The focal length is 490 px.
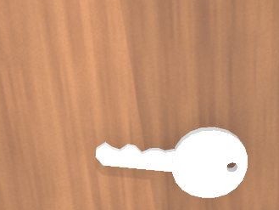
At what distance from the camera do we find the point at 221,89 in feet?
0.567

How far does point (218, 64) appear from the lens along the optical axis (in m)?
0.170

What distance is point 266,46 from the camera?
0.550ft

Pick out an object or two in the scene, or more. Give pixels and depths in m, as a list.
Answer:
- key [189, 161]: 0.179 m

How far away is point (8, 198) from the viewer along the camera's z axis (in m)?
0.187

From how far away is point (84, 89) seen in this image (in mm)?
172

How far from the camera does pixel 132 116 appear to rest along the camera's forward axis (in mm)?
176

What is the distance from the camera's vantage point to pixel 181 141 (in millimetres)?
178

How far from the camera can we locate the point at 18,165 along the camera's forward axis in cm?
18.2
